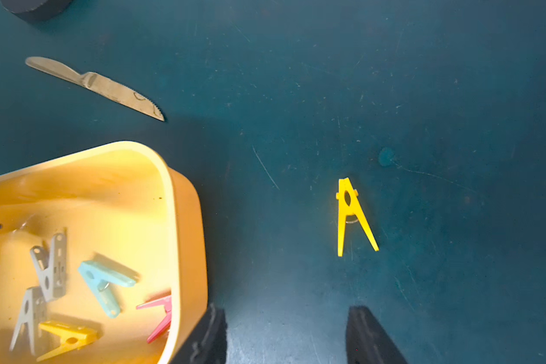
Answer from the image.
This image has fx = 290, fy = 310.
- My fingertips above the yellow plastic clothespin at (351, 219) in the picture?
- no
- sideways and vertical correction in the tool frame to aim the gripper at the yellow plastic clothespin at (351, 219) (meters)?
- 0.057 m right, 0.055 m down
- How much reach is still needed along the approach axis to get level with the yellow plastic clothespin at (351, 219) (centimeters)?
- 13.2 cm
